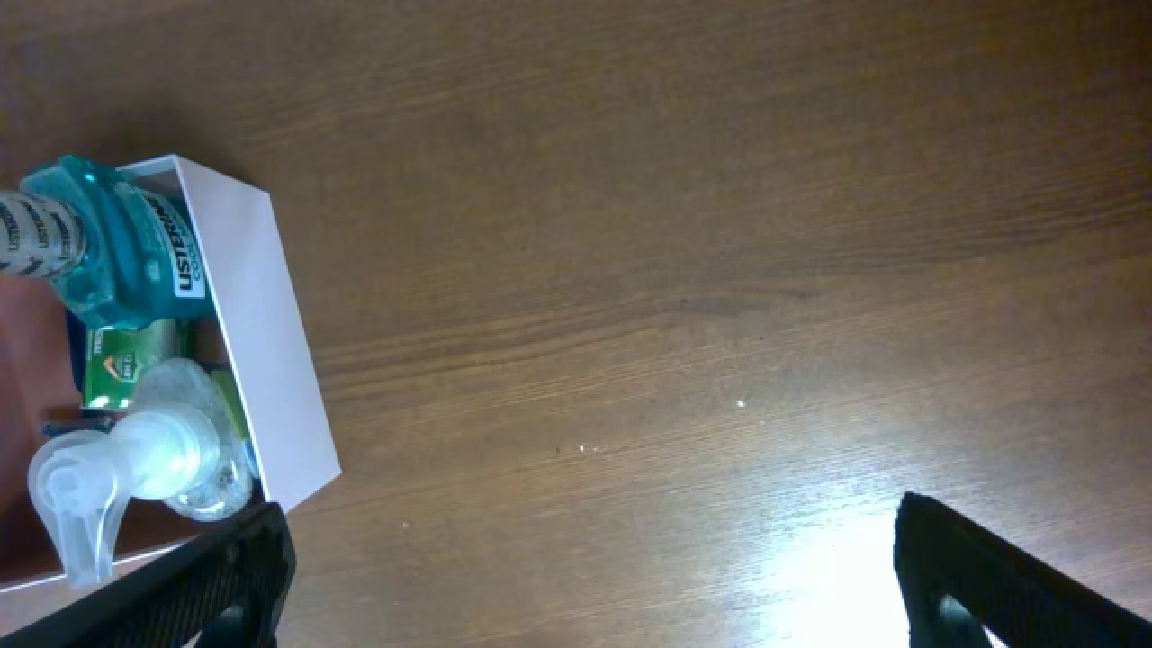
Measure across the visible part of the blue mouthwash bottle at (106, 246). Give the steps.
Actual size: about 7.4 cm
Edge pixels: (106, 166), (106, 326)
Size in the image = 326 - 166 = 160 px
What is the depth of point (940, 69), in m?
0.386
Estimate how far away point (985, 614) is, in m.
0.071
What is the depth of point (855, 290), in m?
0.386
